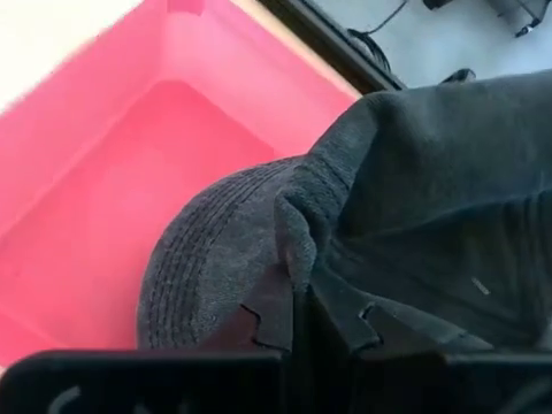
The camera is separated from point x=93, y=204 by 192 mm.
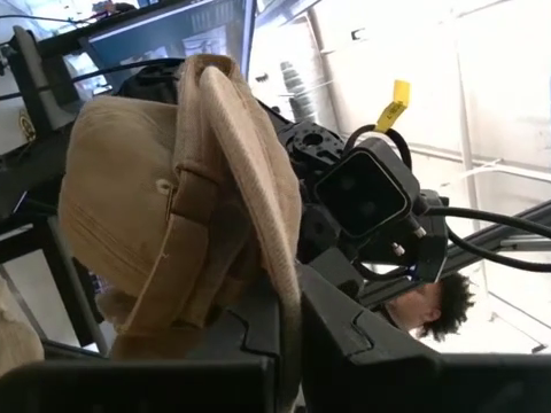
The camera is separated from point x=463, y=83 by 2778 mm.
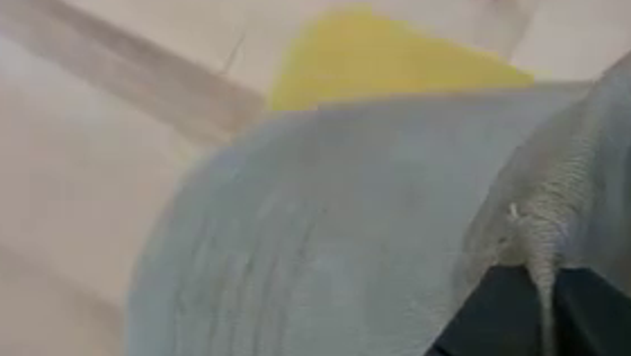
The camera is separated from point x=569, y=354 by 80 mm.
